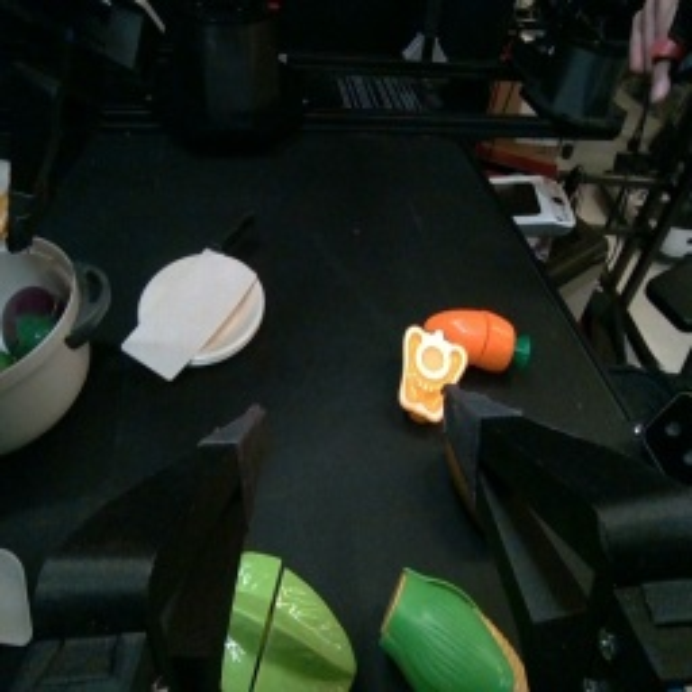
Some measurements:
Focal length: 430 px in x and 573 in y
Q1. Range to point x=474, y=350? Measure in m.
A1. 0.342 m, roughly.

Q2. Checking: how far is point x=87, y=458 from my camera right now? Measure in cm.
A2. The camera is 29.4 cm from point x=87, y=458.

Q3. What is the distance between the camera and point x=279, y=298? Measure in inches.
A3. About 15.8 in.

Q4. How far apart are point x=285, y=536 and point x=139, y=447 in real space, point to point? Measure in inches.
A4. 4.7 in

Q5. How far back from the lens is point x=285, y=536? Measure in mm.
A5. About 279 mm from the camera.

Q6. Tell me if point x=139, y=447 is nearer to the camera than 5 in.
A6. no

